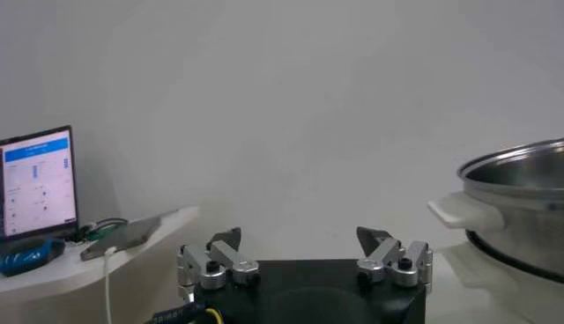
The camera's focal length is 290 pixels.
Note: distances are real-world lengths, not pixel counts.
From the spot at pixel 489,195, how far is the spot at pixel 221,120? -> 55.9 cm
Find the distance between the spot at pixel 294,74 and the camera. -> 64.7 cm
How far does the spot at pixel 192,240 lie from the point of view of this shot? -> 72.8 cm
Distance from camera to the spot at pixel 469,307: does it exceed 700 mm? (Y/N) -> N
